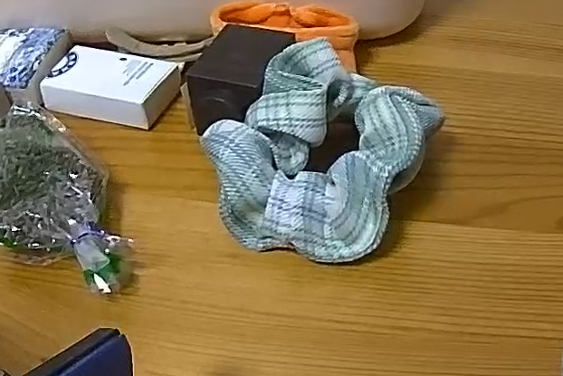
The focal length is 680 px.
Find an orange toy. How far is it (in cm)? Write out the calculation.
Position in the image: (303, 19)
Endpoints: (221, 6), (354, 43)
Apparent size = sqrt((354 - 221)^2 + (43 - 6)^2) = 138 px
Actual size ≈ 6.3 cm
Distance from the camera = focal length * actual size / apparent size = 680 * 6.3 / 138 = 31.0 cm
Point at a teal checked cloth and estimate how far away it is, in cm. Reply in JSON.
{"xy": [333, 216], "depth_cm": 22.2}
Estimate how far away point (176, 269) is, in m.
0.231
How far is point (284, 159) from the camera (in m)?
0.243
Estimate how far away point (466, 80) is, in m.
0.308
